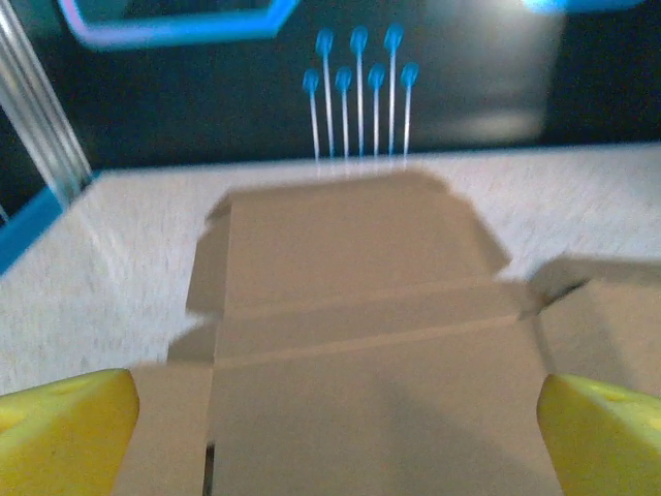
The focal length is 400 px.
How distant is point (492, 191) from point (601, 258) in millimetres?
121

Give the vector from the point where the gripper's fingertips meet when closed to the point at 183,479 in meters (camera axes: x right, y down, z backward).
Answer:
(-0.071, 0.076, -0.096)

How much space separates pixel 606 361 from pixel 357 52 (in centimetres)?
36.8

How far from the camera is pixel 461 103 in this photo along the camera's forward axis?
1.524 feet

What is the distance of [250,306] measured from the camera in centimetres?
28.1

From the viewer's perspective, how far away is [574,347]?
23.7cm

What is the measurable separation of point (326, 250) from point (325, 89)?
22.6 cm

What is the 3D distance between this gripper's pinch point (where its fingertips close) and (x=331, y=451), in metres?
0.124

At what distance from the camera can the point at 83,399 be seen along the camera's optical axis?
7.6cm

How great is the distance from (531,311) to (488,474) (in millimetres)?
115

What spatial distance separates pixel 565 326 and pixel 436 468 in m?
0.128

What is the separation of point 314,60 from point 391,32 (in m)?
0.087

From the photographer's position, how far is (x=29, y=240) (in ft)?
1.332

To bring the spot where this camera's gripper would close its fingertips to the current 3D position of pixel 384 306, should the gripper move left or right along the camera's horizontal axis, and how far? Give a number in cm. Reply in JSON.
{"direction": "right", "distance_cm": 3.5}

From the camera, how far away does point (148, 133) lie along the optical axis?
0.496m

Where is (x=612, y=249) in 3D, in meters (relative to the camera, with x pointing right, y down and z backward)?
(0.229, 0.002, -0.322)

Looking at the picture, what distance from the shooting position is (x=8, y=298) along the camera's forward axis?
0.328 m

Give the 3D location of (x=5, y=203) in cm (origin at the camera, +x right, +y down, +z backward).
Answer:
(-35.3, -4.8, -43.2)

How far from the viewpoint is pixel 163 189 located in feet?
1.489

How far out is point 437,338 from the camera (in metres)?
0.249

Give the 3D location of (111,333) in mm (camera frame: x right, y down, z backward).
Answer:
(-159, 62, -289)

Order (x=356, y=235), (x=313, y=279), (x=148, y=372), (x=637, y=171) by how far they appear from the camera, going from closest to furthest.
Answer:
(x=148, y=372) → (x=313, y=279) → (x=356, y=235) → (x=637, y=171)

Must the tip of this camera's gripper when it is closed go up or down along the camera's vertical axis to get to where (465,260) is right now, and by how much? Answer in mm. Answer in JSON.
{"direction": "up", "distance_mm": 24}

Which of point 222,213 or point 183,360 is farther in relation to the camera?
point 222,213

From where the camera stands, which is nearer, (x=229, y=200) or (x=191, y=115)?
(x=229, y=200)

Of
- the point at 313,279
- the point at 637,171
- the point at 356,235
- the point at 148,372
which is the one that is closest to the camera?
the point at 148,372

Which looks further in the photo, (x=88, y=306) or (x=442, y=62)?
(x=442, y=62)
